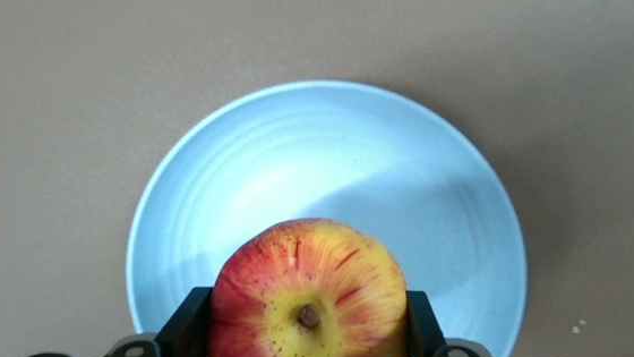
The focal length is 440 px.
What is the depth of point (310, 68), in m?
0.24
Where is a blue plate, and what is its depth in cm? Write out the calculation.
Pixel: (351, 153)
Edges: (142, 197), (520, 233)
Size in pixels = sqrt((520 - 142)**2 + (233 - 197)**2) = 380 px
Physical size ~ 18.8 cm
Distance = focal length * physical size / size in pixels = 440 * 18.8 / 380 = 21.8 cm
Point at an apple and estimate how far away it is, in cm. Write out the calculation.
Pixel: (306, 347)
Edges: (211, 322), (404, 322)
Size in pixels = 404 - 211 = 193 px
Physical size ~ 6.0 cm
Distance = focal length * physical size / size in pixels = 440 * 6.0 / 193 = 13.7 cm
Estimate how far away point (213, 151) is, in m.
0.23
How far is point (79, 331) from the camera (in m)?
0.26
